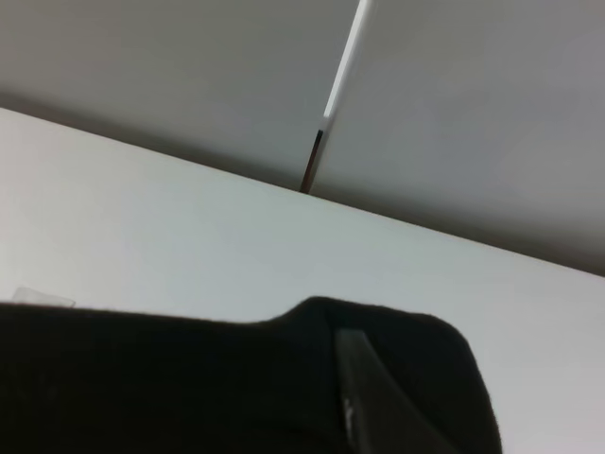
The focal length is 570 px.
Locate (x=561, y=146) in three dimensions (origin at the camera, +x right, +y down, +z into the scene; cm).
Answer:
(15.2, -4.8, 34.2)

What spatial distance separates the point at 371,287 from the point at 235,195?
10.3 cm

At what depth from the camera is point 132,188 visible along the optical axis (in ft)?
1.16

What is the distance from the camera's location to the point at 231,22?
30.8 centimetres

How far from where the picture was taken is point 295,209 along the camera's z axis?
14.52 inches

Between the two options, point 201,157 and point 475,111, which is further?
point 201,157

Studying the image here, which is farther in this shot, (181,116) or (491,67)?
(181,116)

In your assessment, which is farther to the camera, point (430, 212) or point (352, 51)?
point (430, 212)

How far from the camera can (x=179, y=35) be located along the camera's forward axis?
0.32m

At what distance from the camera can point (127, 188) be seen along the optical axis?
35.3 centimetres

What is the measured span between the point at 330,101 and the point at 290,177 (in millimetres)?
78

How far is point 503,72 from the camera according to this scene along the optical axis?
1.001ft

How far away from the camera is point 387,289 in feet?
1.16

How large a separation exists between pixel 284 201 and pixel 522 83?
6.09 inches

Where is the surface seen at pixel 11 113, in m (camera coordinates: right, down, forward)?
(-0.182, -0.071, 0.362)

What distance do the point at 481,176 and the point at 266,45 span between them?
0.16 meters

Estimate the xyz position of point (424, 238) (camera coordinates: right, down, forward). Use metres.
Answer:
(0.079, 0.007, 0.377)

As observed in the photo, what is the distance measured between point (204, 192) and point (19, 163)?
11.0cm

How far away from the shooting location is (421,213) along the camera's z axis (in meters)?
0.42

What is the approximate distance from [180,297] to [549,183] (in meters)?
0.24

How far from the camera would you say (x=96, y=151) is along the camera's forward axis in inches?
14.20
